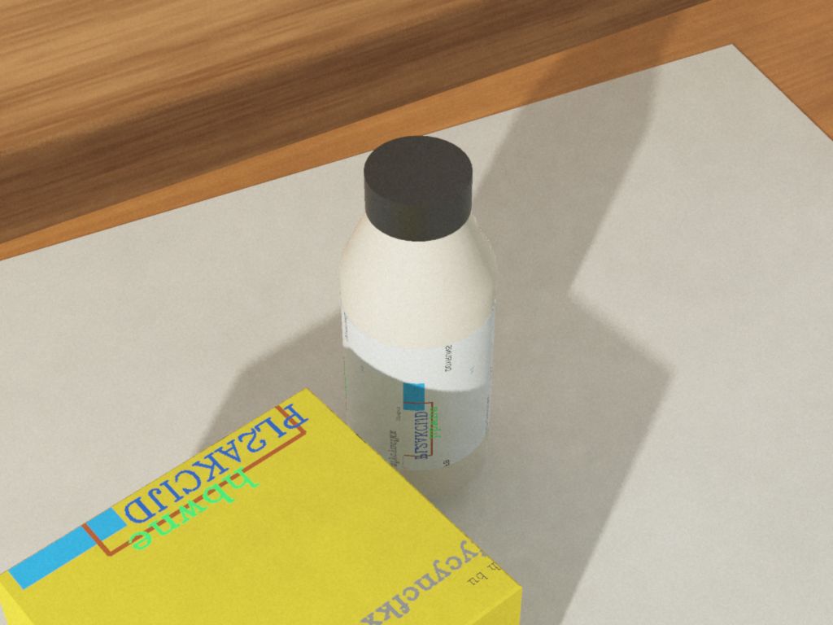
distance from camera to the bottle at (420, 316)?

437 mm

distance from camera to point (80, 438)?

513 mm

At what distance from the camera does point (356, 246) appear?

442 mm

